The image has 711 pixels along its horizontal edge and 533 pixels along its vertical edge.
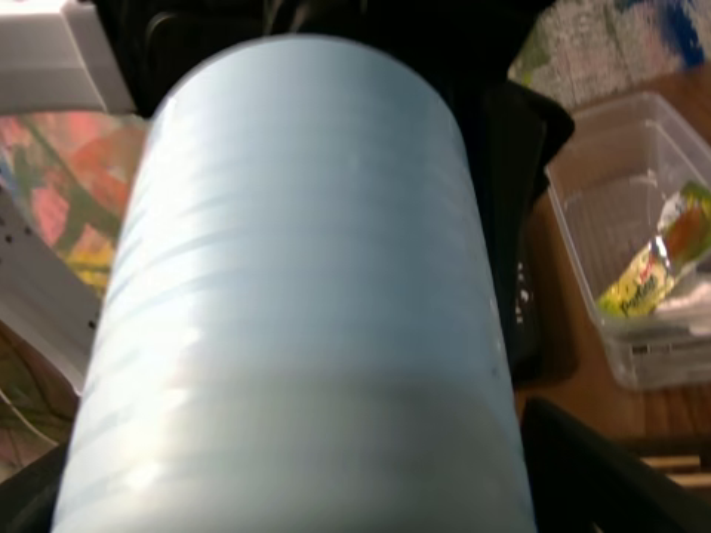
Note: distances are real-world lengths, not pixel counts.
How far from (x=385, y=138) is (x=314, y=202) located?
2.0 centimetres

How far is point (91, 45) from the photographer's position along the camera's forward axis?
0.663ft

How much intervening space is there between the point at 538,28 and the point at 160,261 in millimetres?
805

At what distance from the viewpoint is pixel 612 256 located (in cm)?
50.9

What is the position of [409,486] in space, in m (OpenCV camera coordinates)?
(0.005, 0.022, 0.049)

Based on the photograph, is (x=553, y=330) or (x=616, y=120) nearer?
(x=553, y=330)

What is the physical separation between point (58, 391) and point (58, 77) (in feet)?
5.035

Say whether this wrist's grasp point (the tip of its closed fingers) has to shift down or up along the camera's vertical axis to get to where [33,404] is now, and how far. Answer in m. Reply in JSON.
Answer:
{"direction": "down", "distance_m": 0.383}

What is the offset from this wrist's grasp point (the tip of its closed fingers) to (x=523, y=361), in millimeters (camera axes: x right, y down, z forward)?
(160, 55, 358)

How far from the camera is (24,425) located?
1.394 metres

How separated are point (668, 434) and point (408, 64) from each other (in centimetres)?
37.2

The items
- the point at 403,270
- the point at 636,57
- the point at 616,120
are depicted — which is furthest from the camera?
the point at 636,57

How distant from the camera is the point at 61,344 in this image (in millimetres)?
378

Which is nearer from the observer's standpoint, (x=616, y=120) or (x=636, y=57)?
(x=616, y=120)

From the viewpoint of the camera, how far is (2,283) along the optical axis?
0.342 metres

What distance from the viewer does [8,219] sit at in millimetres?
349

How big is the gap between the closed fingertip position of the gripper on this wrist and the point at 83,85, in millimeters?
209

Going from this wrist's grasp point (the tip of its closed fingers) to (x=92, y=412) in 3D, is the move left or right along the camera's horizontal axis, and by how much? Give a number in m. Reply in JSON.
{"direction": "left", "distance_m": 0.031}

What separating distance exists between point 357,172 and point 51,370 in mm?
1678

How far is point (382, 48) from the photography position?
121mm

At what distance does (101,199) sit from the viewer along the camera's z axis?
1.049 m

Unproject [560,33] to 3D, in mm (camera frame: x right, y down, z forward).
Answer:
(305, -348, 719)

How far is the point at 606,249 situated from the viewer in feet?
1.700

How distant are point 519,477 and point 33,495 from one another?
6.7 cm

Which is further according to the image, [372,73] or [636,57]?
[636,57]

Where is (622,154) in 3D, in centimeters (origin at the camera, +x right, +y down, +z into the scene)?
(31.5, -13.2, 57.3)

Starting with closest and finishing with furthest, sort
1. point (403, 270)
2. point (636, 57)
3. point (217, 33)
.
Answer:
point (403, 270) < point (217, 33) < point (636, 57)
